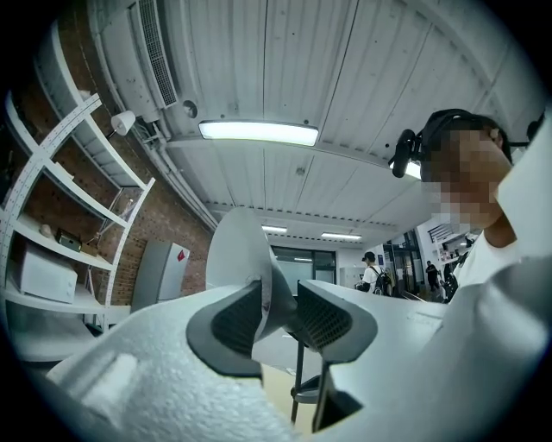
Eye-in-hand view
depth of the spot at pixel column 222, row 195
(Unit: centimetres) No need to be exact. Looks like 281 centimetres.
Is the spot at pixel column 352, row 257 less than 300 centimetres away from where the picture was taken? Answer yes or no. no
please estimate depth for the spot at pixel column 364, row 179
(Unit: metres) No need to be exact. Maybe 1.87 metres.
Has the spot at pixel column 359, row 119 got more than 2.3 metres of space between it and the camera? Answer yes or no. no
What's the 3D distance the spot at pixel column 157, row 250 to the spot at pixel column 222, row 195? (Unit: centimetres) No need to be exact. Just about 174 centimetres.
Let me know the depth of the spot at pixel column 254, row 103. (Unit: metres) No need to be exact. I'd estimate 1.13 metres.
